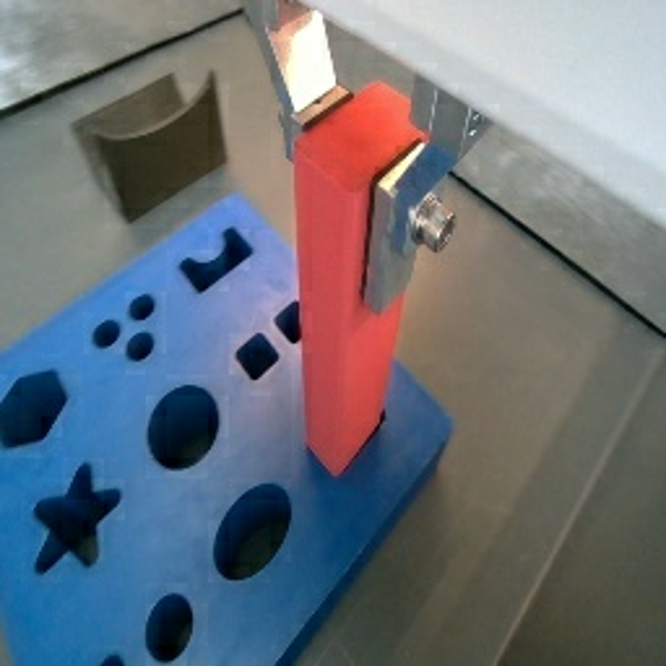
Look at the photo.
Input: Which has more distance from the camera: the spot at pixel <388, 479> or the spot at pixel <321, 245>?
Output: The spot at pixel <388, 479>.
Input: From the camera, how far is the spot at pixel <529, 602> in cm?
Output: Approx. 24.7 cm.
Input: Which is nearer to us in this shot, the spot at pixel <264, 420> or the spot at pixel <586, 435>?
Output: The spot at pixel <264, 420>.
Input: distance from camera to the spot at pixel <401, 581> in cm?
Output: Approx. 25.2 cm.
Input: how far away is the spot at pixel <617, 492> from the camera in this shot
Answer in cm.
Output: Approx. 25.3 cm.
